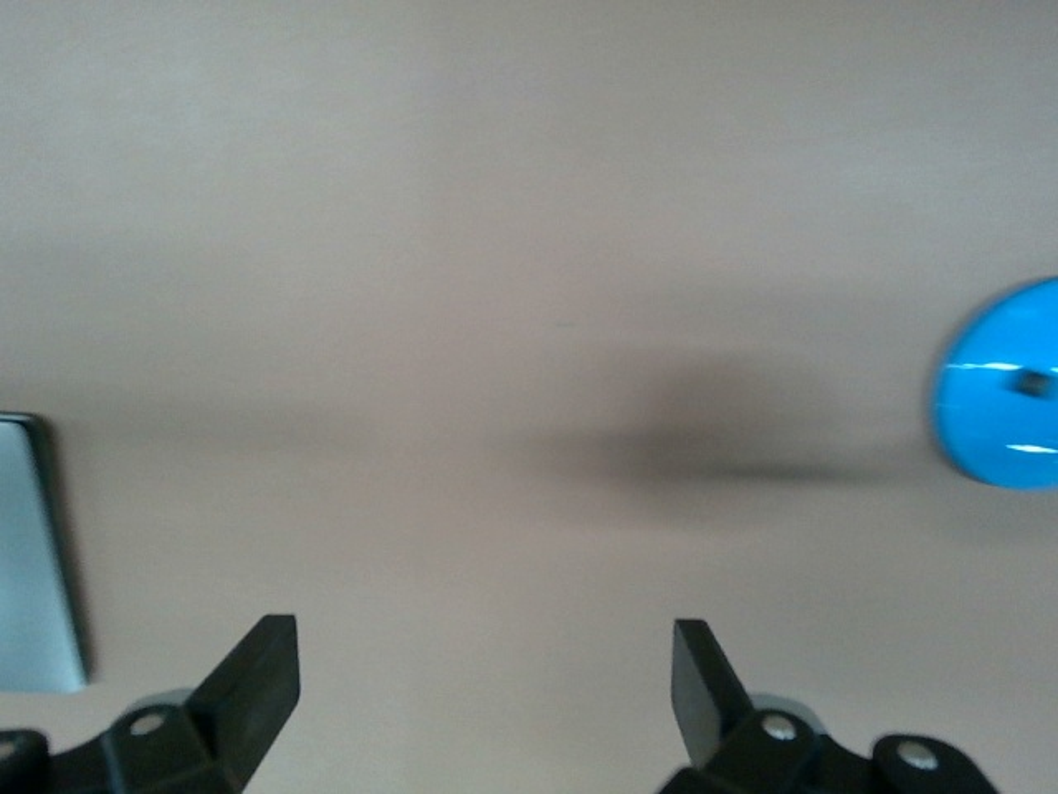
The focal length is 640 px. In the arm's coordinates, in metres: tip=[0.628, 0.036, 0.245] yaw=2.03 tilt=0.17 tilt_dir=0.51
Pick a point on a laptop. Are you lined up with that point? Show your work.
Laptop: pixel (33, 554)
Spot straight below the gripper: (507, 383)
Offset right in the picture ≈ -0.321 m
Offset up in the picture ≈ -0.112 m
Picture right, in the arm's axes = (cos(yaw), sin(yaw)) = (cos(2.03), sin(2.03)) = (-0.443, 0.896)
Picture up, in the arm's axes = (-sin(yaw), cos(yaw)) = (-0.896, -0.443)
Move = offset right · picture right + offset up · picture up = -0.321 · (-0.443, 0.896) + (-0.112) · (-0.896, -0.443) = (0.243, -0.238) m
New position = tip + move = (0.628, 0.036) + (0.243, -0.238) = (0.871, -0.202) m
Distance to move = √(0.243² + (-0.238)²) = 0.340 m
Lined up (within 0.02 m)? 0.340 ≥ 0.02, so no
